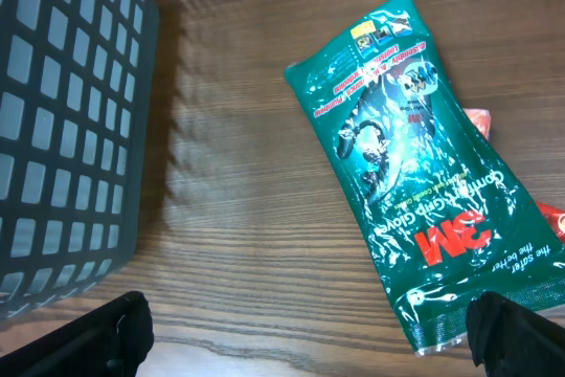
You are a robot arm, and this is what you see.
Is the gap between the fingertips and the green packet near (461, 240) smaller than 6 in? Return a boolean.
false

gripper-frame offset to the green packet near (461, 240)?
right by 4.7 in; down by 3.3 in; forward by 6.2 in

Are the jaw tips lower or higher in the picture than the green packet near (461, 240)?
lower

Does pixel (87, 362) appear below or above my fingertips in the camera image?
below

